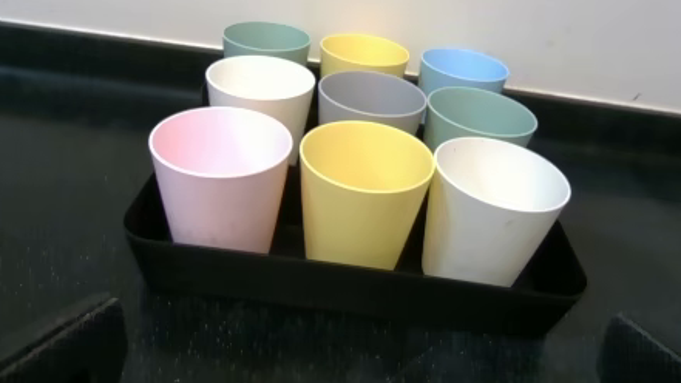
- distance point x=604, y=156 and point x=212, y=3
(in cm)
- 43 centimeters
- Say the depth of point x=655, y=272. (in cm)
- 37 centimeters
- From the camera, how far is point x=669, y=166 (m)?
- 0.52 meters
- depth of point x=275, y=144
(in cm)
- 29 centimeters
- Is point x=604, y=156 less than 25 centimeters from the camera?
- no
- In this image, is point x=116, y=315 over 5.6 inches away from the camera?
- no
